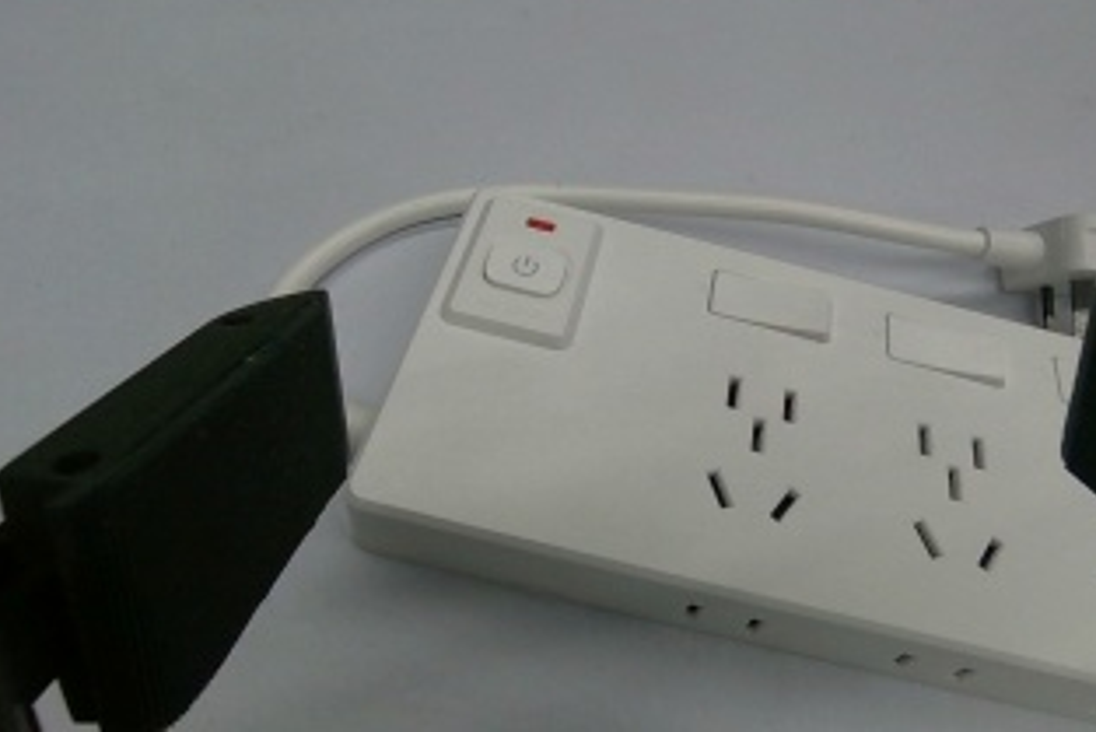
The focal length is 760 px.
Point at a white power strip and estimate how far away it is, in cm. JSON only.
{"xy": [712, 443], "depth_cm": 15.8}
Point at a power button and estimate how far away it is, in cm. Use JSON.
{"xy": [523, 267], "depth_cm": 17.3}
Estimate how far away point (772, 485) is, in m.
0.155
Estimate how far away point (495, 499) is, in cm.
14.2
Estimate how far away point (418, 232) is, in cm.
20.7
